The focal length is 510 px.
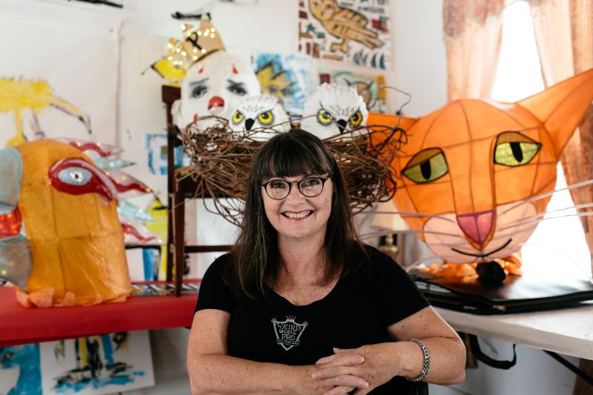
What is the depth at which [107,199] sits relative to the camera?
1.20 metres

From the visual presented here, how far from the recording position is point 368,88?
2.21 meters

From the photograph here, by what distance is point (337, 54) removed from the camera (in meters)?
2.15

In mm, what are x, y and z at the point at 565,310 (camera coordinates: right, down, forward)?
(548, 231, 1036)

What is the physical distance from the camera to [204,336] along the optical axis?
879 mm

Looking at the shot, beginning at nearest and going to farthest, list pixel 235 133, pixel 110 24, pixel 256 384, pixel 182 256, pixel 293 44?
1. pixel 256 384
2. pixel 235 133
3. pixel 182 256
4. pixel 110 24
5. pixel 293 44

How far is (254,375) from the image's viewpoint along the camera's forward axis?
787 mm

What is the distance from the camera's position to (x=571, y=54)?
55.9 inches

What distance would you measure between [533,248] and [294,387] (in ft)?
3.83

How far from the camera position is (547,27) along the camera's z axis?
1487 millimetres

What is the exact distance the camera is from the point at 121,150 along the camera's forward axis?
1.39 meters

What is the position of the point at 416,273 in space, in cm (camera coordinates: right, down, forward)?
(32, 21, 138)

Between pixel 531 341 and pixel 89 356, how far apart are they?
1.09 m

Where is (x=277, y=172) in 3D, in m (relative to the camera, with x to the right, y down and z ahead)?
(-0.03, -0.04, 0.88)

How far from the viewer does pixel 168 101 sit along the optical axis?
174cm

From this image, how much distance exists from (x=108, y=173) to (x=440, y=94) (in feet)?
4.29

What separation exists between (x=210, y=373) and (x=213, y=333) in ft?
0.27

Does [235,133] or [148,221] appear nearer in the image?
[235,133]

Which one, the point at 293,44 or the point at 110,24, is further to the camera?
the point at 293,44

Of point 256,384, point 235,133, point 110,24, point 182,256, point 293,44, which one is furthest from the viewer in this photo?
point 293,44

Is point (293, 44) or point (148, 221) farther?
point (293, 44)

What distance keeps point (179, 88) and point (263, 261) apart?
101 cm

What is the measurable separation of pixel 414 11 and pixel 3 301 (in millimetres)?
1857
